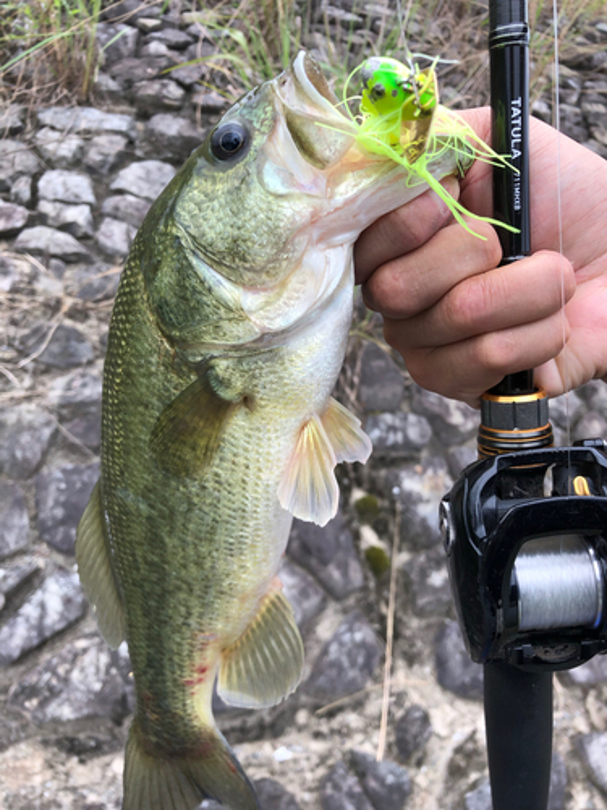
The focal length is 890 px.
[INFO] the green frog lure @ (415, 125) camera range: 31.5 centimetres.
